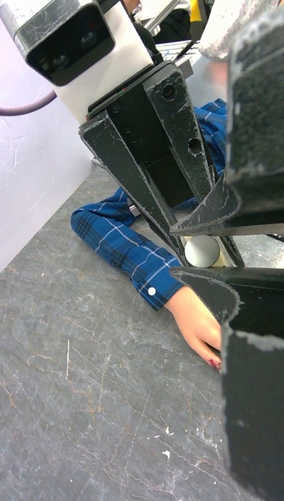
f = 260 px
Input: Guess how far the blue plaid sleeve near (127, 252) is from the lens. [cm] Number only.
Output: 48.3
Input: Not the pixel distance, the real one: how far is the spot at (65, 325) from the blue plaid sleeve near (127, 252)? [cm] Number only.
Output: 19.8
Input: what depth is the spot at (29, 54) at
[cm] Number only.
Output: 11.7
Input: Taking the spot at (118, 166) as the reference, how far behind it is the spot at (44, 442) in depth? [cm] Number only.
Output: 25.4
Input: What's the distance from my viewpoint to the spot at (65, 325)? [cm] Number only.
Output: 51.6
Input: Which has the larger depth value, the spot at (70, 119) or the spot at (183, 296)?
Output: spot at (70, 119)
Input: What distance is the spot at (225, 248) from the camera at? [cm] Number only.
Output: 15.5
